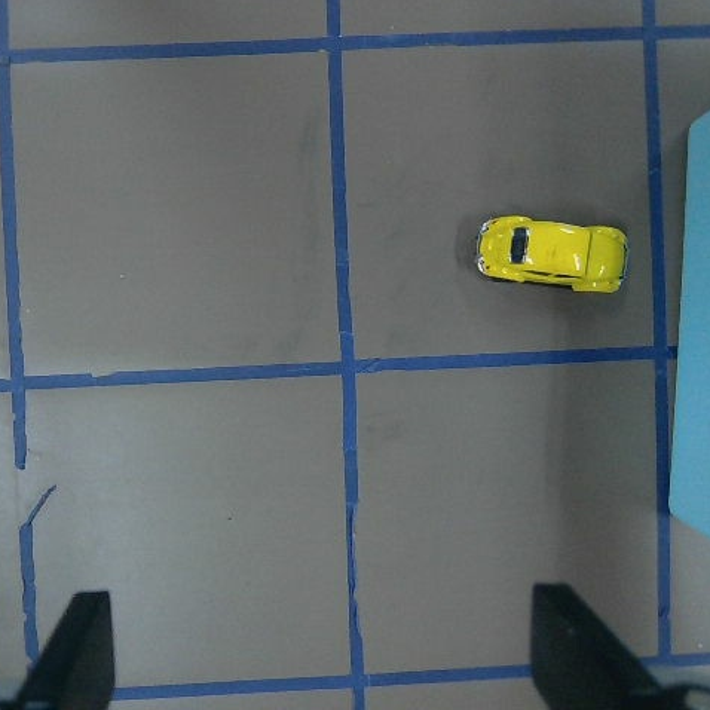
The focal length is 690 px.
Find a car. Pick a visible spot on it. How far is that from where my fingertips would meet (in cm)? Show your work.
Where the fingertips would meet: pixel (316, 602), depth ≈ 16.0 cm
Car: pixel (553, 254), depth ≈ 47.9 cm
Ahead = object depth − fingertip depth = 47.9 − 16.0 = 31.9 cm
Right of the fingertips ≈ 18.7 cm
Down from the fingertips ≈ -12.6 cm
Distance = √(ahead² + right² + down²) = √(31.9² + 18.7² + (-12.6)²) = 39.1 cm
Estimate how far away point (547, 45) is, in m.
0.51
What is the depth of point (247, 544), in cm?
52.2
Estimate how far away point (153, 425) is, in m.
0.52
